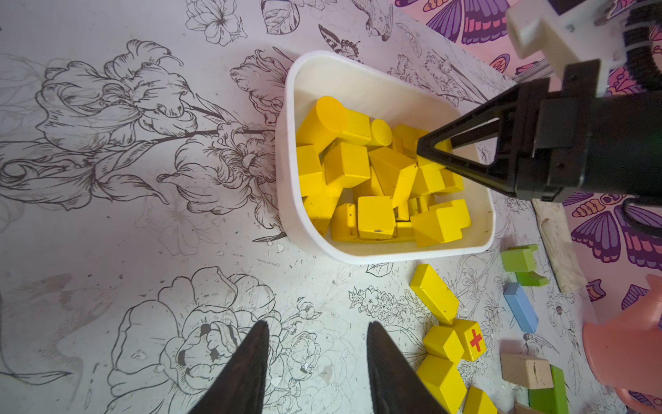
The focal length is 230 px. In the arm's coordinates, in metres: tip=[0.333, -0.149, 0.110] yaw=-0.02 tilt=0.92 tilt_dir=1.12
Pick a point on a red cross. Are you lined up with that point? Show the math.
Red cross: pixel (473, 342)
Spot straight below the gripper: (256, 314)
Error right in the picture ≈ 0.225 m
Error up in the picture ≈ -0.033 m
Picture right, in the arm's axes = (cos(yaw), sin(yaw)) = (cos(-0.02), sin(-0.02)) = (1.000, -0.020)
Picture up, in the arm's axes = (-sin(yaw), cos(yaw)) = (0.020, 1.000)
Move = error right × picture right + error up × picture up = 0.225 × (1.000, -0.020) + (-0.033) × (0.020, 1.000) = (0.224, -0.038) m
Goal = tip + move = (0.333, -0.149) + (0.224, -0.038) = (0.557, -0.187) m
Distance to move = √(0.224² + (-0.038)²) = 0.227 m
Lined up (within 0.02 m)? 0.227 ≥ 0.02, so no
